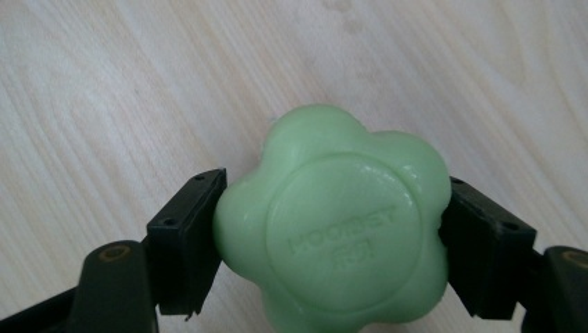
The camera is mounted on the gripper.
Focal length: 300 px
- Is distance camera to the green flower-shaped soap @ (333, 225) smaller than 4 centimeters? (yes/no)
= no
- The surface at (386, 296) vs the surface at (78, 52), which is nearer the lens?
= surface at (386, 296)
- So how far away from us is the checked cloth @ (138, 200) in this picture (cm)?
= not visible
